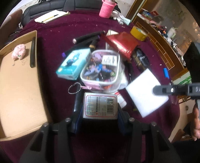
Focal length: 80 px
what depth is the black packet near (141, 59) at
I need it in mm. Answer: I'd estimate 235 mm.
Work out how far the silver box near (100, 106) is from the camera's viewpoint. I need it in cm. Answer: Close to 9.1 cm.
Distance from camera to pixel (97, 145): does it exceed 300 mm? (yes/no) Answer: No.
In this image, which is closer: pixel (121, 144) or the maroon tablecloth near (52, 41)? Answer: Pixel (121, 144), I think.
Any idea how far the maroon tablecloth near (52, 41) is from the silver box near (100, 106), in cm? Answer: Roughly 25.0 cm.
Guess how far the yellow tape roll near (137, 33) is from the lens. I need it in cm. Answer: I'd say 34.0 cm.
